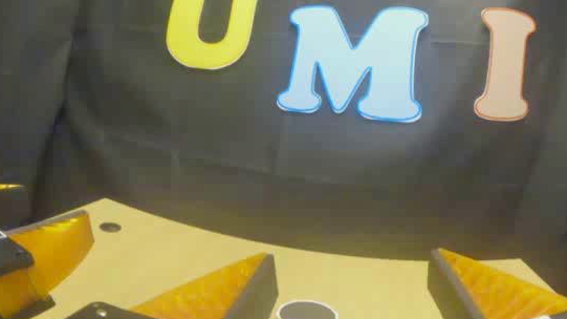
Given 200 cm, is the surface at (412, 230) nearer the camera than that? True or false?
true
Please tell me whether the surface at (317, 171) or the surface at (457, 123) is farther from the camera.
The surface at (317, 171) is the farther one.
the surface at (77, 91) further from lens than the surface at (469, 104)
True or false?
true
